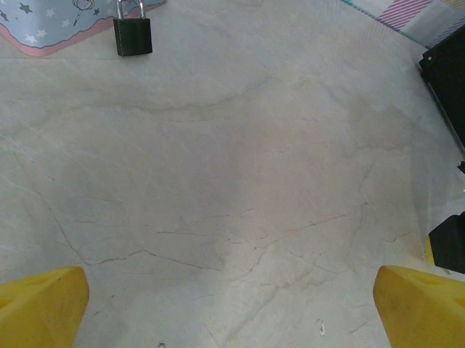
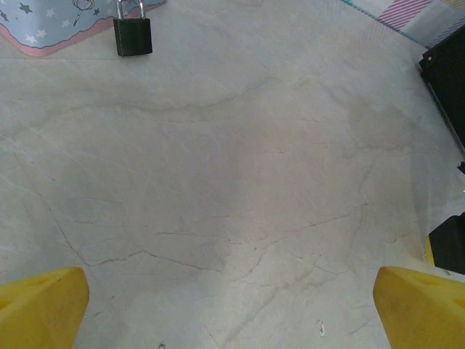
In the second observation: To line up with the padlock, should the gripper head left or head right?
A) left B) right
A)
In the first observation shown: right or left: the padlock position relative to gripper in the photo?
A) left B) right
A)
